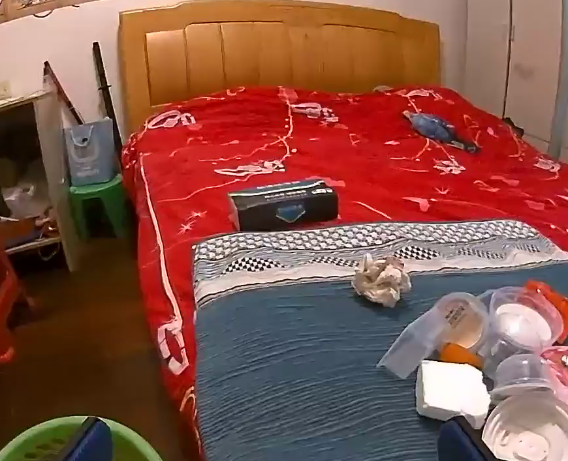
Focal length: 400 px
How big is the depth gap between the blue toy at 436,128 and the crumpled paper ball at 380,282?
around 39.9 inches

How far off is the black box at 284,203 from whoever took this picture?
around 26.1 inches

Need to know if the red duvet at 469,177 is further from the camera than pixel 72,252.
no

